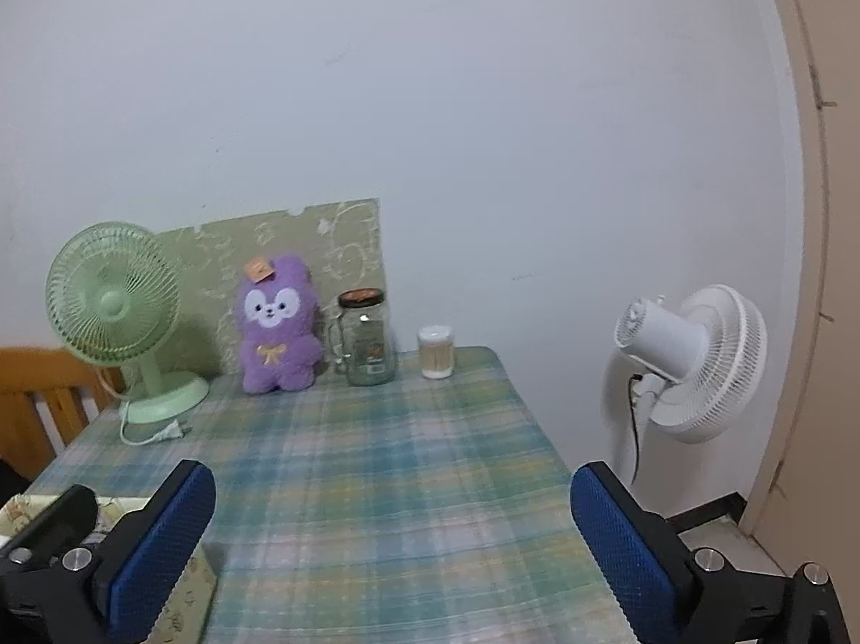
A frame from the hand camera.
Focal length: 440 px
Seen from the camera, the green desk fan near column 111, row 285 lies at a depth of fifty-three centimetres.
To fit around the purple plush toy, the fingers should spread twelve centimetres.
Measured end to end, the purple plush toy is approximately twenty-two centimetres.
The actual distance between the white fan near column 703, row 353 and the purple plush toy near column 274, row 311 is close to seventy-one centimetres.
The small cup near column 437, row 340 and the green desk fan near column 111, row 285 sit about forty-nine centimetres from each other.
